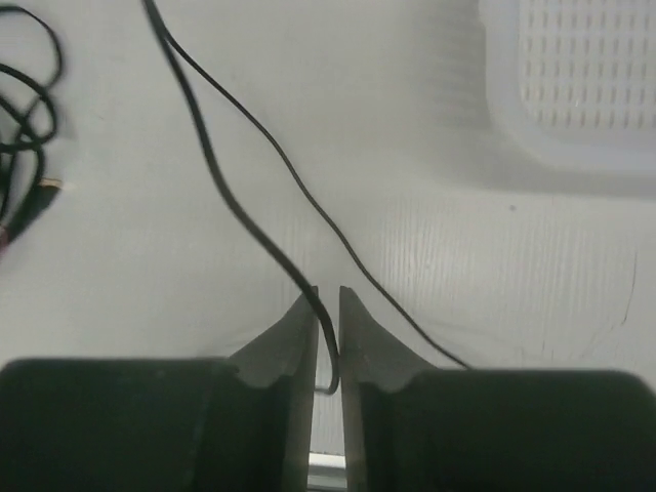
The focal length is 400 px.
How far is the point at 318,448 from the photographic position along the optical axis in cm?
28.0

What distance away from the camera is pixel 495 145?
274 millimetres

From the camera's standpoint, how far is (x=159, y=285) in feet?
0.925

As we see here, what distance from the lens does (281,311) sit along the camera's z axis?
11.4 cm

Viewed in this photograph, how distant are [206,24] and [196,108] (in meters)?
0.060

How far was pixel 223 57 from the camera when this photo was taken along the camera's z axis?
280 millimetres

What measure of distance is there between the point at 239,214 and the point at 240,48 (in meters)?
0.117

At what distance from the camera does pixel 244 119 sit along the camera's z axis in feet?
0.918

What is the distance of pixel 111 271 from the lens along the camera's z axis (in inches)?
11.14

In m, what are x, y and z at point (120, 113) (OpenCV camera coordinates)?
(-0.149, -0.098, 0.282)

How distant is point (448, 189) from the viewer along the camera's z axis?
275 millimetres

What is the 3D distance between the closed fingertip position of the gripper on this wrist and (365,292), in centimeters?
13.1

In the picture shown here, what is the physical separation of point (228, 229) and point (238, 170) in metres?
0.042

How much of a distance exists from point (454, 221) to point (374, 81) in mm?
112

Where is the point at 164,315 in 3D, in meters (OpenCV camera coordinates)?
(-0.117, 0.045, 0.282)

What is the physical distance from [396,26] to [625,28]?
157 millimetres

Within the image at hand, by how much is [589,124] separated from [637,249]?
92 mm

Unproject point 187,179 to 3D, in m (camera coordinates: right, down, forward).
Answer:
(-0.100, -0.050, 0.281)

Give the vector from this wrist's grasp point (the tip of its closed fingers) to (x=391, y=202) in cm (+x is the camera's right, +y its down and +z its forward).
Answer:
(4.4, -5.1, 12.7)

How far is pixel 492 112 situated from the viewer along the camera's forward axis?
27.3cm

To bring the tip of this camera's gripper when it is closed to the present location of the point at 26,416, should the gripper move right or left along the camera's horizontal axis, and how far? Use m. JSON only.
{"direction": "left", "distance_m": 0.023}

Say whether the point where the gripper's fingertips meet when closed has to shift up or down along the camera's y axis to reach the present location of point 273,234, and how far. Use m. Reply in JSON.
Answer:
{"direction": "up", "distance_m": 0.030}
